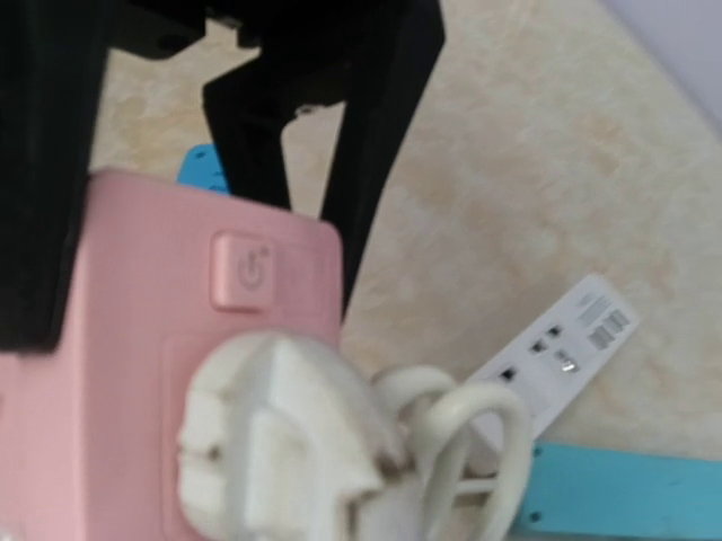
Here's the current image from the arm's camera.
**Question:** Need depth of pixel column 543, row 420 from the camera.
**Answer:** 338 millimeters

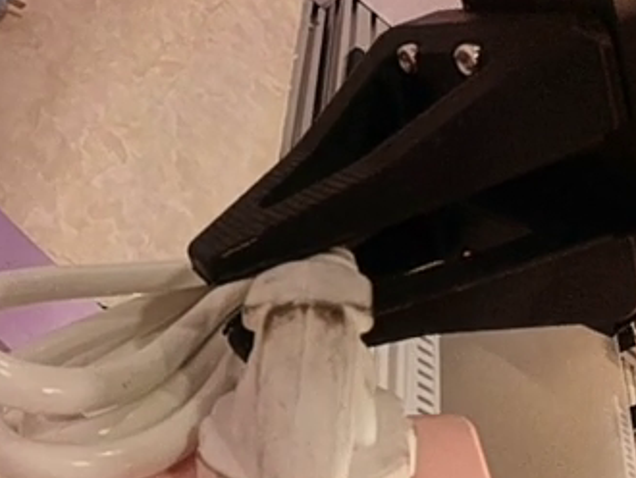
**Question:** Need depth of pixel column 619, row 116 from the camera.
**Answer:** 109 millimeters

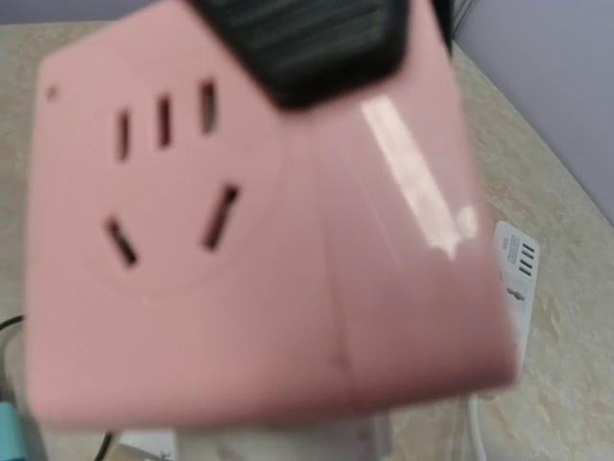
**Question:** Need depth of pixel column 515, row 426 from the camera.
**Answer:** 335 millimeters

